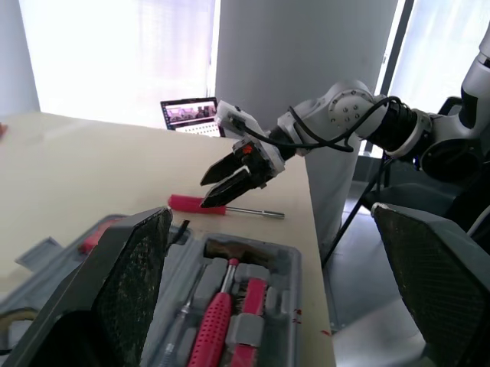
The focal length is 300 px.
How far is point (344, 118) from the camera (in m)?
0.37
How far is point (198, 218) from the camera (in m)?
0.41
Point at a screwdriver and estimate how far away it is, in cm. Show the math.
Position in the image: (181, 202)
Edge pixels: (168, 201), (284, 215)
Apparent span = √((284 − 168)² + (215 − 201)²) = 117 px
Actual span ≈ 16.7 cm
Distance = focal length × actual span / apparent span = 300 × 16.7 / 117 = 42.8 cm
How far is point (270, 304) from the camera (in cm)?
26.7
